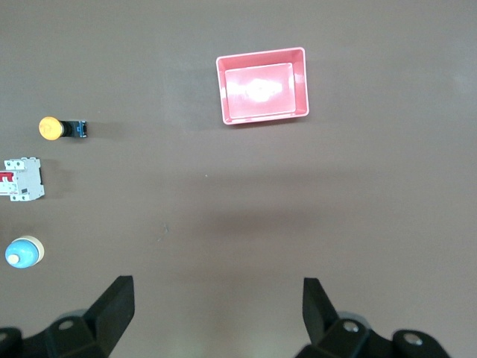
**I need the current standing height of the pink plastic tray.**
5.1 cm.

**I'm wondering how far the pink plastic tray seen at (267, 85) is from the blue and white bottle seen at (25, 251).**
56.5 cm.

